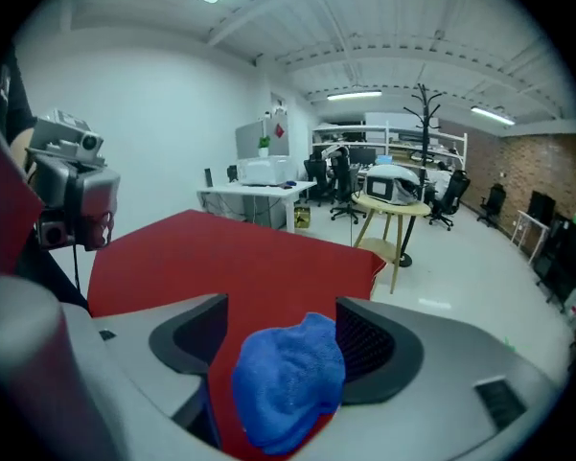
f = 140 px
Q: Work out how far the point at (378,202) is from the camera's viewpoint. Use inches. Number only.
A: 35.9
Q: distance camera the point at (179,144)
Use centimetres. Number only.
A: 117.4
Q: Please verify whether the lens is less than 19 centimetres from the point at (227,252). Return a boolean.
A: false
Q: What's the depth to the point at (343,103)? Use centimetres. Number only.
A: 318.2
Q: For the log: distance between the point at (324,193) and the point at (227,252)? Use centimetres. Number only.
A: 318.1
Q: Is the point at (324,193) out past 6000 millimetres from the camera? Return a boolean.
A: false
